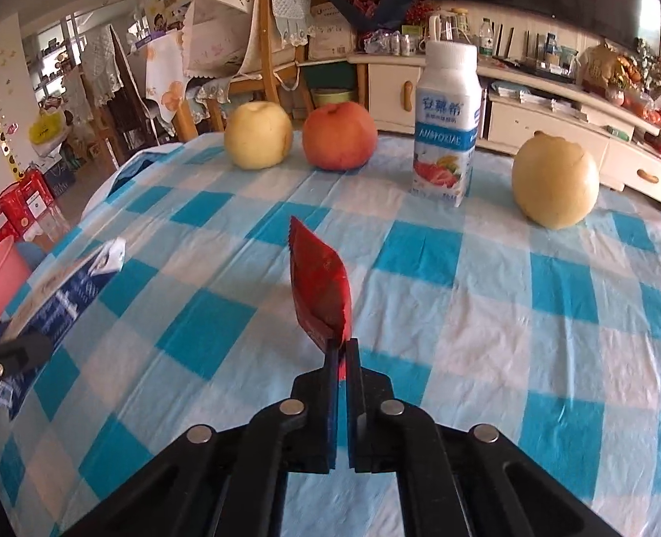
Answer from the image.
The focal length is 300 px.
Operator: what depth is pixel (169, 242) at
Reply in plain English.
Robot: It's 0.253 meters away.
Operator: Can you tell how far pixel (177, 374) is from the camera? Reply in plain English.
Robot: It's 0.158 meters away.
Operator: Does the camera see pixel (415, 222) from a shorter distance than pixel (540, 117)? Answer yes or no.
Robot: Yes.
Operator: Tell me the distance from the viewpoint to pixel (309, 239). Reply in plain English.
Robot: About 0.149 meters from the camera.
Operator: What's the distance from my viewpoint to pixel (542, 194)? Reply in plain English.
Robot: I'd say 0.184 meters.
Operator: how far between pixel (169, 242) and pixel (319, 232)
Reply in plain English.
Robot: 0.144 meters or so.
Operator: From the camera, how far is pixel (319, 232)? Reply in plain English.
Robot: 0.232 meters.
